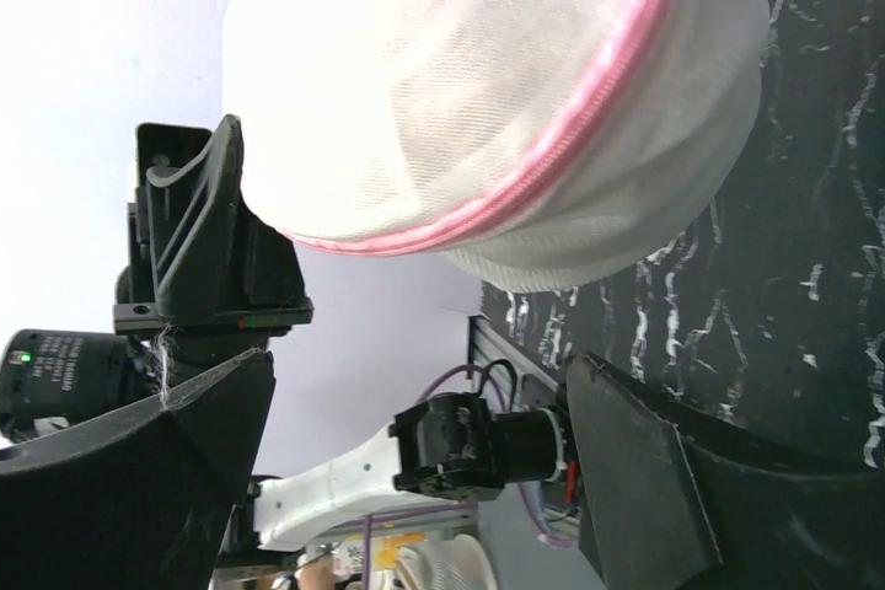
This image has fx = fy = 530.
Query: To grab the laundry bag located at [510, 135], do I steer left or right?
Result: right
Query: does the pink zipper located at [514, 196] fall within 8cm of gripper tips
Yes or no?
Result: Yes
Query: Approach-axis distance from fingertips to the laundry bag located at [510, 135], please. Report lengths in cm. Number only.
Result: 1.0
